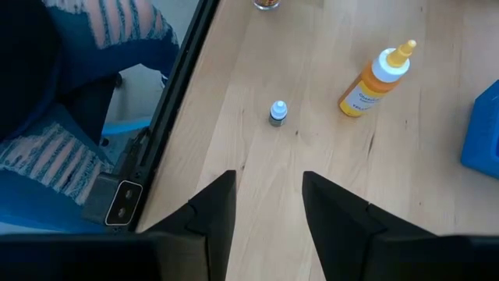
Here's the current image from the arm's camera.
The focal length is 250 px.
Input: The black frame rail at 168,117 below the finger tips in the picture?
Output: No.
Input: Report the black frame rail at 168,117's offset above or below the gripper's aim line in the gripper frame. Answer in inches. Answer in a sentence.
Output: The up/down move of the end effector in its own frame that lines it up with the black frame rail at 168,117 is 1 inch down.
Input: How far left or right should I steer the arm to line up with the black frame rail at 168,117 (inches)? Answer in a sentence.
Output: The sideways correction needed to align the end effector with the black frame rail at 168,117 is 4 inches to the left.
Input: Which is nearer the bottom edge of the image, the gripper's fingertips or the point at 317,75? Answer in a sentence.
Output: The gripper's fingertips are closer to the bottom edge than the point at 317,75.
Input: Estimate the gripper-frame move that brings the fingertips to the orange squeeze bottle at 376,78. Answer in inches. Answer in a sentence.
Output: In the gripper's own frame, the offset from the fingertips to the orange squeeze bottle at 376,78 is 4 inches to the right, 1 inch up and 6 inches forward.
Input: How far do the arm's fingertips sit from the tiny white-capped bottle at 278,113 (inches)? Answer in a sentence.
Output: From the fingertips, the distance to the tiny white-capped bottle at 278,113 comes to 7 inches.
